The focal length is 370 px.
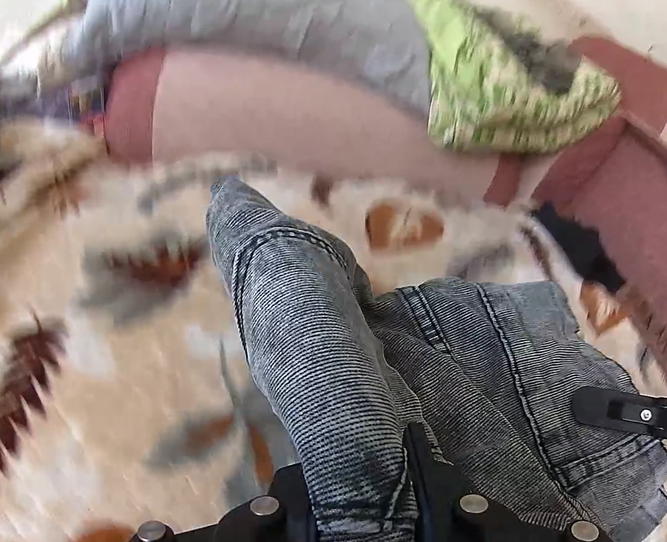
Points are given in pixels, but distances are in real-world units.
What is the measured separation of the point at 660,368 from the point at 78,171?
978 mm

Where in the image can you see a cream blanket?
(32, 347)

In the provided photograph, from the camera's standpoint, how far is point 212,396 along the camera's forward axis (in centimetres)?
25.0

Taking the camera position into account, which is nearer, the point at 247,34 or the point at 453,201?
the point at 247,34

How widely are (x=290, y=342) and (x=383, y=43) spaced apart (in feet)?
1.784

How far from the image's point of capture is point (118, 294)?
0.293m

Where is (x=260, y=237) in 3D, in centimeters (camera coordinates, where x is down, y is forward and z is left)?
(-1.5, 15.4, 3.1)

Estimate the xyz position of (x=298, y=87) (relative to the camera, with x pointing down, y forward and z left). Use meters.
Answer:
(-0.290, 0.529, 0.059)

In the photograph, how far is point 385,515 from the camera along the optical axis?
0.243 feet

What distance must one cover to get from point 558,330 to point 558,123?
0.583m

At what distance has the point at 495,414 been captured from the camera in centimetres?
14.5

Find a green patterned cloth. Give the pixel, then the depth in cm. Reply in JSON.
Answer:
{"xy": [504, 87], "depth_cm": 47.8}

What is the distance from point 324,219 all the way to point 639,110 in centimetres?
75.5

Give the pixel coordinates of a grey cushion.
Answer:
[274, 3]

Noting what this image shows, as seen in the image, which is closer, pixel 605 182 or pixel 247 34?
pixel 247 34

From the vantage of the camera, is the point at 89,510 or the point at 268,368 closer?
the point at 268,368

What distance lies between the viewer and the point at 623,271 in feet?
2.028

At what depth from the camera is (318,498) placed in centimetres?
7.8

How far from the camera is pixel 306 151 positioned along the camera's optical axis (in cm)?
57.9

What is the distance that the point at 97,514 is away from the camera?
15.7cm
